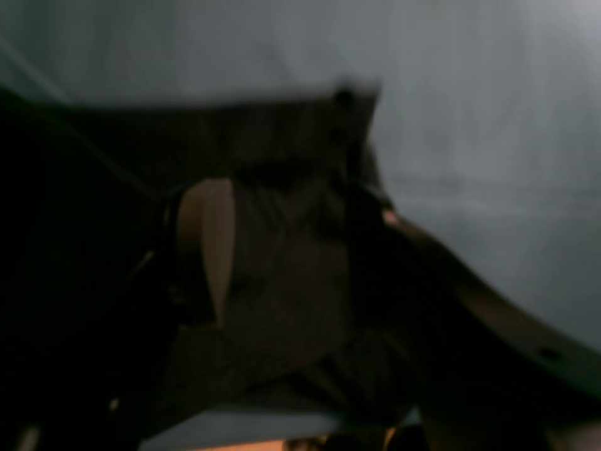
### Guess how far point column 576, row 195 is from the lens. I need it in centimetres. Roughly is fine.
33 cm.

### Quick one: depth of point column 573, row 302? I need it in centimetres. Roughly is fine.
31 cm.

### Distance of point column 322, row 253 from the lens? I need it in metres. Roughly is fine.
0.22 m.

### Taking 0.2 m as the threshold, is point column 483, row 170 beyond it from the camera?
Yes.

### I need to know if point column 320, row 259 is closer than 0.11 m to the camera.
No.

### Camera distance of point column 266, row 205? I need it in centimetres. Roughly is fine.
21 cm.

